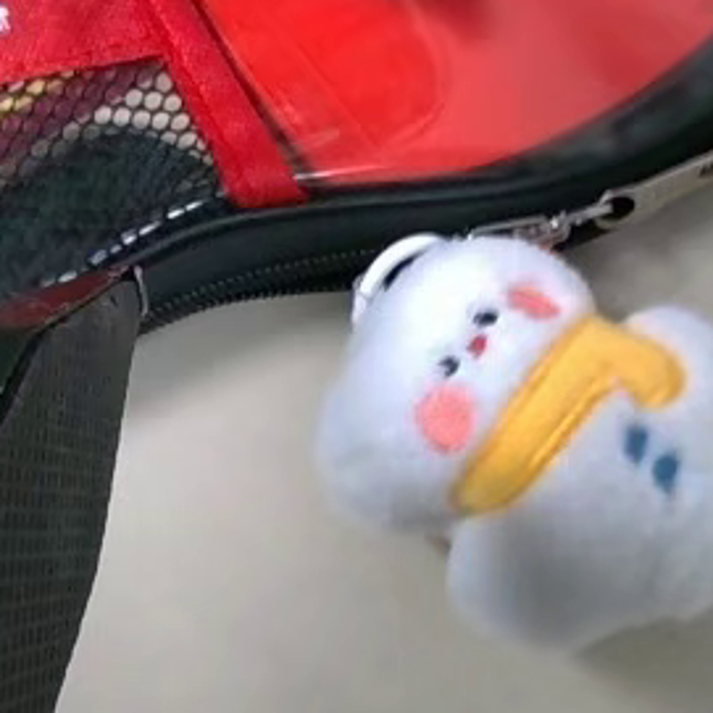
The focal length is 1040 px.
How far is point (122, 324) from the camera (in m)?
0.098
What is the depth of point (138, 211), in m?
0.185
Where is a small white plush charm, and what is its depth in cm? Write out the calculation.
Location: (553, 435)
Endpoints: (492, 634), (590, 292)
Apparent span = sqrt((590 - 492)^2 + (634 - 292)^2) = 356 px
Physical span: about 5.0 cm
Depth = focal length * physical span / apparent span = 1040 * 5.0 / 356 = 14.6 cm
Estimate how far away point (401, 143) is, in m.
0.185
